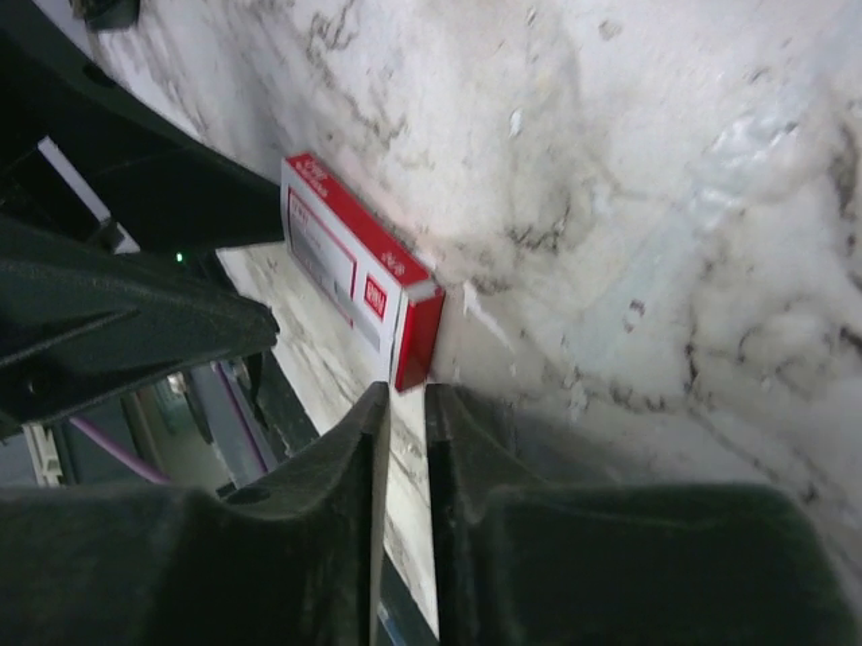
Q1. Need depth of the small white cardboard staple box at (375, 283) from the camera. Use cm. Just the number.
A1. 14.2

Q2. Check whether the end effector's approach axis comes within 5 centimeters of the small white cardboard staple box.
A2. Yes

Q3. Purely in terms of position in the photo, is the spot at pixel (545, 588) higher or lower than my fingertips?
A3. Lower

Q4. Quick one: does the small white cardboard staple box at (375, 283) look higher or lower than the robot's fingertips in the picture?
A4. Higher

